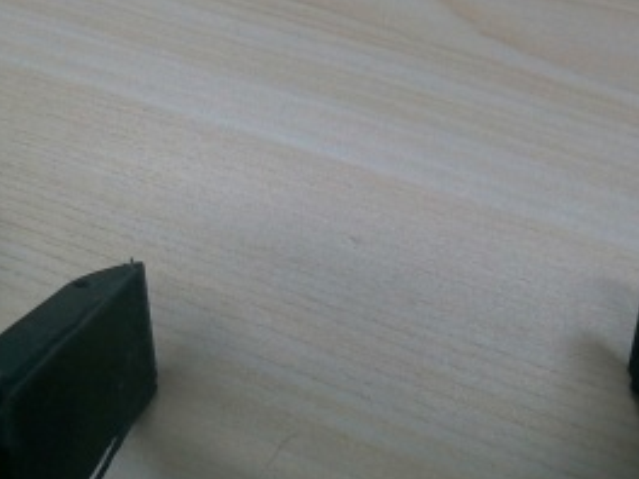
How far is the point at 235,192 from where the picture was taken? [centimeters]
11.9 cm.
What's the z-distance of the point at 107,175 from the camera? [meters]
0.123 m.
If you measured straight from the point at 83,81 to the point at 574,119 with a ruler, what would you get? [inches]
4.9 in.
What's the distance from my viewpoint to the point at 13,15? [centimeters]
15.2 cm.
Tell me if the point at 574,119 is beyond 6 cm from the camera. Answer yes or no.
Yes.
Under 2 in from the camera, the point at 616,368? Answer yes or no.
No.
